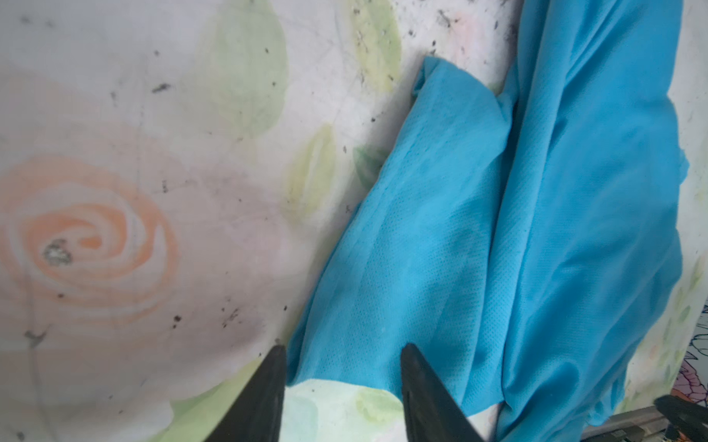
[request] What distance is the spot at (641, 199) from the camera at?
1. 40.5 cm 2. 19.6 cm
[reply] 2
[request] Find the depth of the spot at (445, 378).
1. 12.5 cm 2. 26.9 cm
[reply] 1
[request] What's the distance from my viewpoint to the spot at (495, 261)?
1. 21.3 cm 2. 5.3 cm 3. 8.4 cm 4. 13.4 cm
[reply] 4
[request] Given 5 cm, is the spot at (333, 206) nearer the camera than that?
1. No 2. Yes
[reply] 1
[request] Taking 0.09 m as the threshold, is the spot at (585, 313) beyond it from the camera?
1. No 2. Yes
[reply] 2
